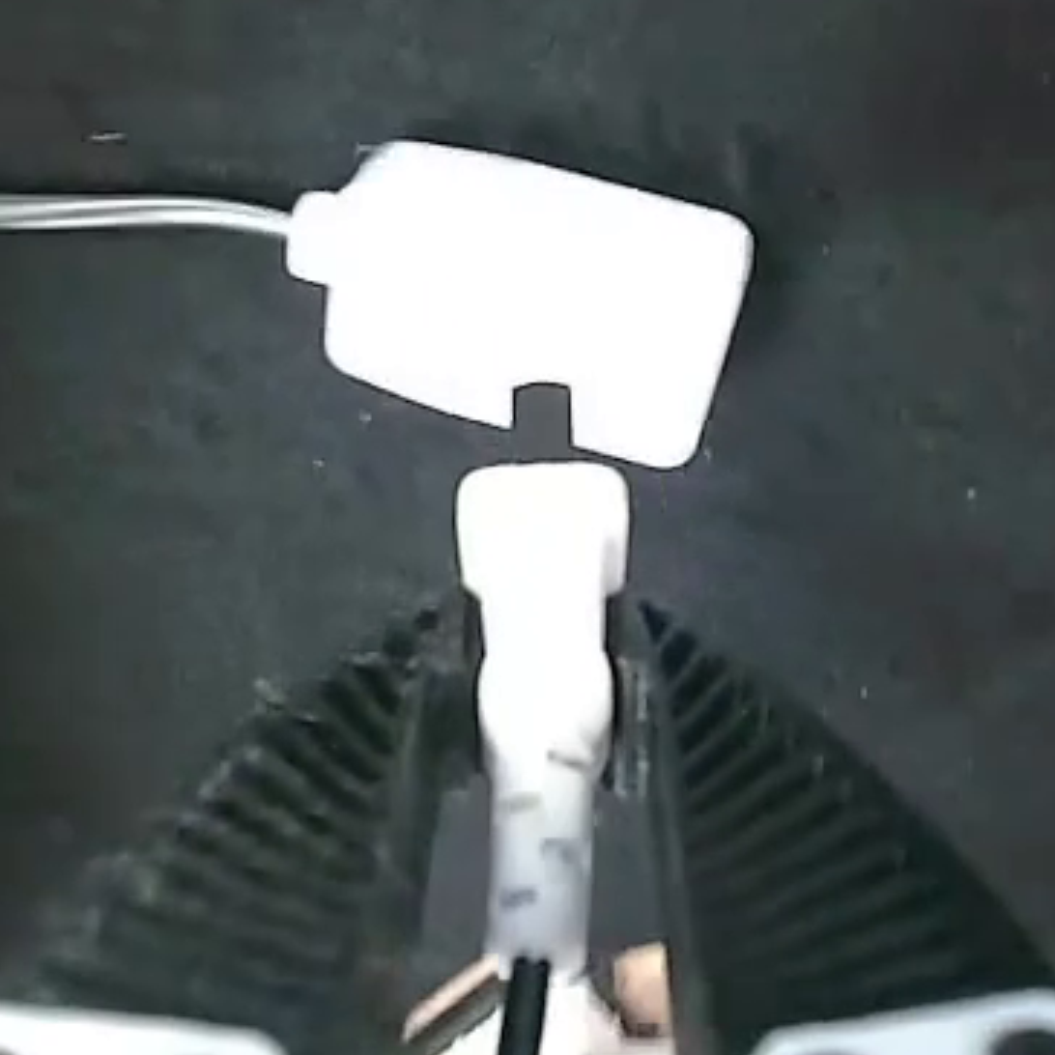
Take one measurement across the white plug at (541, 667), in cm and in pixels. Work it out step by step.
Actual size ≈ 4.4 cm
Edge pixels: (541, 465), (541, 955)
Size in pixels = 955 - 465 = 490 px
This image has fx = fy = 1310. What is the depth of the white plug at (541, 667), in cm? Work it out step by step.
Depth = focal length · actual size / size in pixels = 1310 · 4.4 / 490 = 11.8 cm
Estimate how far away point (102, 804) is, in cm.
24.2
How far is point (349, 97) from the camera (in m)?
0.166
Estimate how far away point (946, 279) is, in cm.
17.6
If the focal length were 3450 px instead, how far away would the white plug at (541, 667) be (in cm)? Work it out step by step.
Depth = focal length · actual size / size in pixels = 3450 · 4.4 / 490 = 31.0 cm
